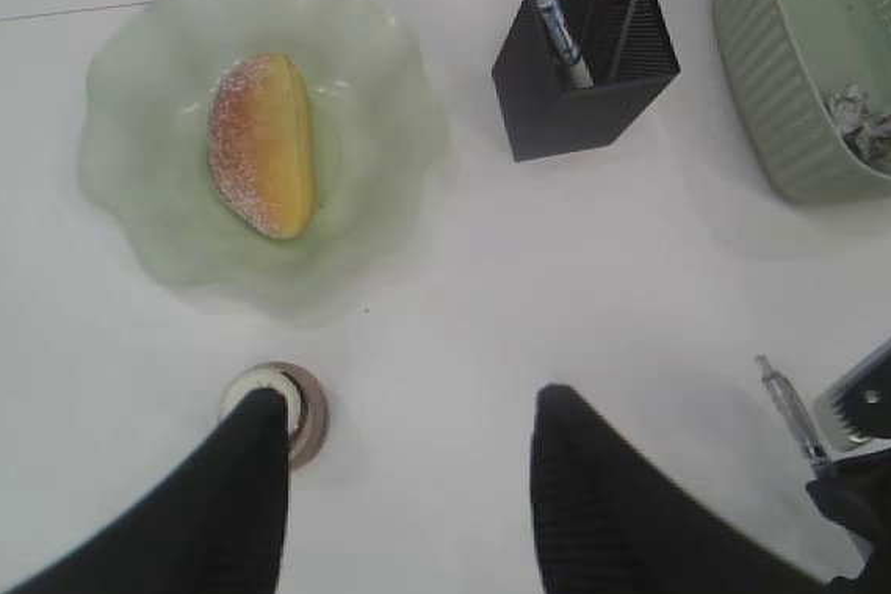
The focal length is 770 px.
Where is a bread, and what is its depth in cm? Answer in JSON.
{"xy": [265, 144], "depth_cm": 45.0}
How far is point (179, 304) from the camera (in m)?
0.48
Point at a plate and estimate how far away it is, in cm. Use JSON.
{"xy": [130, 101], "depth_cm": 47.8}
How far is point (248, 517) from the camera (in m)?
0.09
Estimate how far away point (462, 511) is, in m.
0.47
